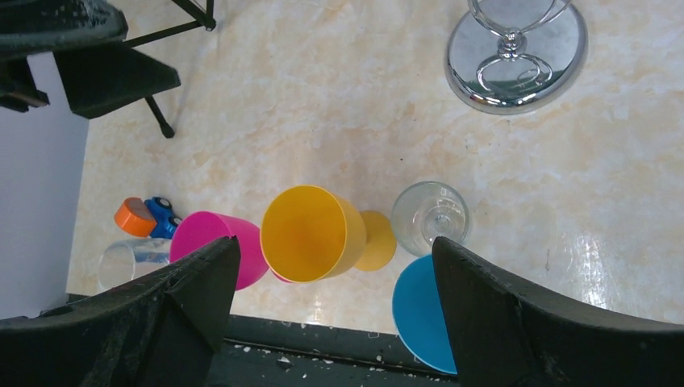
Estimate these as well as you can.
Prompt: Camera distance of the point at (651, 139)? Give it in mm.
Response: 340 mm

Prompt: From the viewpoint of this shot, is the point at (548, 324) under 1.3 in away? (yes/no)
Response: no

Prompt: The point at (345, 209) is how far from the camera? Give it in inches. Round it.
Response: 11 in

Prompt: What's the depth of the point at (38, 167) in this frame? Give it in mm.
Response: 687 mm

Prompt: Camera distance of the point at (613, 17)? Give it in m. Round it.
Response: 0.37 m

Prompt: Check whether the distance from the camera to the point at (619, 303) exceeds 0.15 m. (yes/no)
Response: yes

